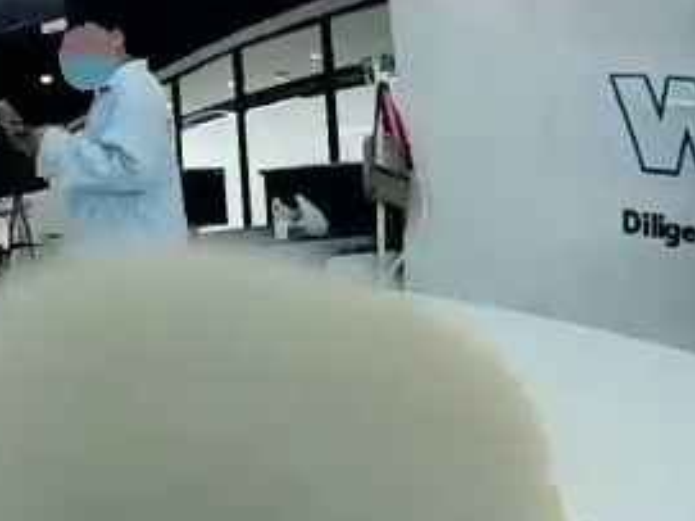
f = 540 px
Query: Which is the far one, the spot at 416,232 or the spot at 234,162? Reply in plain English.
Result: In this photo, of the spot at 416,232 and the spot at 234,162, the more distant one is the spot at 234,162.
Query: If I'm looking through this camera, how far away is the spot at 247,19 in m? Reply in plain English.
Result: The photo places the spot at 247,19 at a depth of 4.01m.
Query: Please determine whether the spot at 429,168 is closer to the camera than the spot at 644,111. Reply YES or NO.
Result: NO.
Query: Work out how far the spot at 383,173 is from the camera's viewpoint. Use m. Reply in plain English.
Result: In camera coordinates, the spot at 383,173 has a depth of 2.57m.
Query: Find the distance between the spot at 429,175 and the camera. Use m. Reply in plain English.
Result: Measured from the camera, the spot at 429,175 is 2.60m away.
